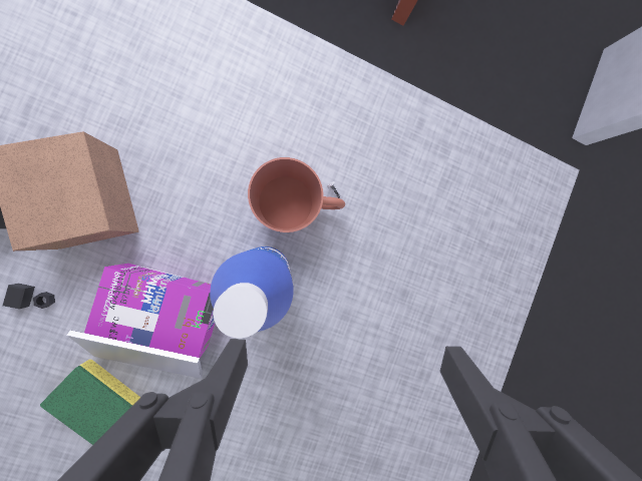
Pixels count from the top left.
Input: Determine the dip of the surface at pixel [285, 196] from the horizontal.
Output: 0 deg.
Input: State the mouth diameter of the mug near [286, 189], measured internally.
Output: 3.0 in.
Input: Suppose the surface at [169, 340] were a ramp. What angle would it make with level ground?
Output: 0 deg.
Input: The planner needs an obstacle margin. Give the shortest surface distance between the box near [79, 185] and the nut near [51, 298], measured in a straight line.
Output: 2.1 in.
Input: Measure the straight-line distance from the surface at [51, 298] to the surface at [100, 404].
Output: 5.4 in.
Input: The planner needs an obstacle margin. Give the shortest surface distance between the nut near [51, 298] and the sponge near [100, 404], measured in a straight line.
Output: 3.1 in.
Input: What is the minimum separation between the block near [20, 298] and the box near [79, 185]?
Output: 2.0 in.
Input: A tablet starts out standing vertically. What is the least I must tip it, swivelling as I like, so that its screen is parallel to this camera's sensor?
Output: 82 deg.
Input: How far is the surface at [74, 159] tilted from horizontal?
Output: 0 deg.
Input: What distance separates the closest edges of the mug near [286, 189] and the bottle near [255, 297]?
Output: 0.8 in.
